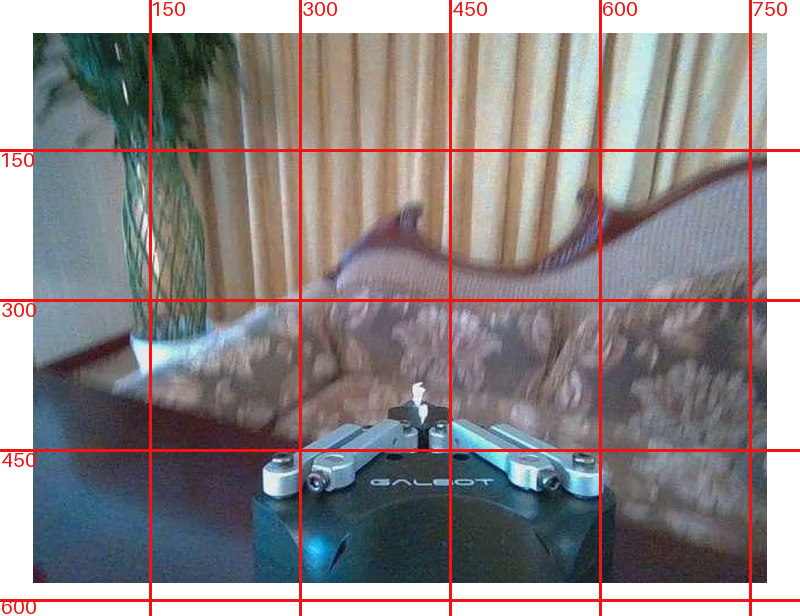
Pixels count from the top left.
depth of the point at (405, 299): 1.4 m
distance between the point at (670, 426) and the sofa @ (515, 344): 0.4 m
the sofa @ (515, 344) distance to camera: 1.3 m
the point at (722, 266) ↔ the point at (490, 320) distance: 0.6 m
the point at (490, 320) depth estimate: 1.3 m
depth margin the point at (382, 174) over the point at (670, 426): 1.0 m
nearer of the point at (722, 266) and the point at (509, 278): the point at (722, 266)
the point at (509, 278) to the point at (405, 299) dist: 0.4 m
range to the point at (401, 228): 1.6 m
